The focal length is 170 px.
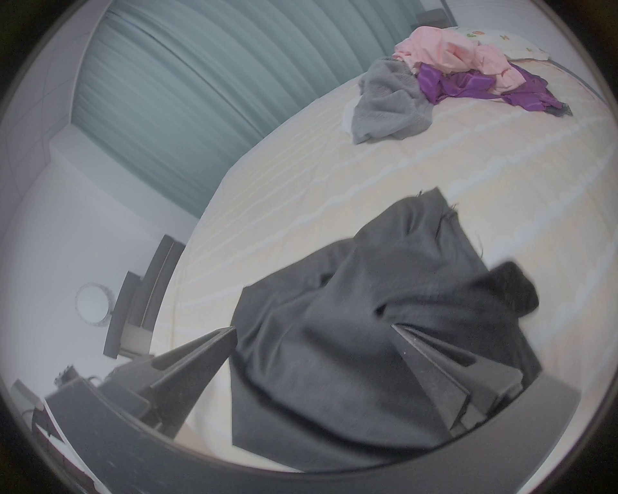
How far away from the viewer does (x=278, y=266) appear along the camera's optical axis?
23.8 cm

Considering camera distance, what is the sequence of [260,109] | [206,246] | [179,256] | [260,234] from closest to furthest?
[260,234] < [206,246] < [260,109] < [179,256]

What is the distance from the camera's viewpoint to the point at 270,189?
0.404 m

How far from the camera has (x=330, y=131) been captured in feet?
1.260

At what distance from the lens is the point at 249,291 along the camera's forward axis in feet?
0.776

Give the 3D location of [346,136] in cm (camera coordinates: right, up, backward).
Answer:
(8.2, 23.9, -31.6)

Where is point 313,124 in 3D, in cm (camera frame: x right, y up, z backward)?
(1.7, 44.1, -51.7)

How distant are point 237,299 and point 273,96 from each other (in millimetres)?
1473

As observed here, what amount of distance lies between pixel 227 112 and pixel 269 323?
65.15 inches

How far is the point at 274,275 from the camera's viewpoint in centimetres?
22.0

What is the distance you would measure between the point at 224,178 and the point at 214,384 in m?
1.316

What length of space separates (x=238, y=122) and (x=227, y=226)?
127.3 centimetres

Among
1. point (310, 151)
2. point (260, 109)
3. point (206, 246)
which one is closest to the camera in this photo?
point (310, 151)

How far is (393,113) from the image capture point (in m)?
0.204

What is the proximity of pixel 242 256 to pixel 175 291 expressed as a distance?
48.3 centimetres

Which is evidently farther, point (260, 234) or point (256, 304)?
point (260, 234)

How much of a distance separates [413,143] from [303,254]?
0.230m

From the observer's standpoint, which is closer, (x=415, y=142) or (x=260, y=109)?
(x=415, y=142)

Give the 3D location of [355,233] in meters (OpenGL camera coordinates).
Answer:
(0.053, 0.015, -0.186)

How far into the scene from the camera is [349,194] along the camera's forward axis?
8.86 inches

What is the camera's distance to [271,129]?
1.244 m

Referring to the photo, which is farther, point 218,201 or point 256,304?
point 218,201

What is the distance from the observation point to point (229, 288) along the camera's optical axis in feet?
0.972
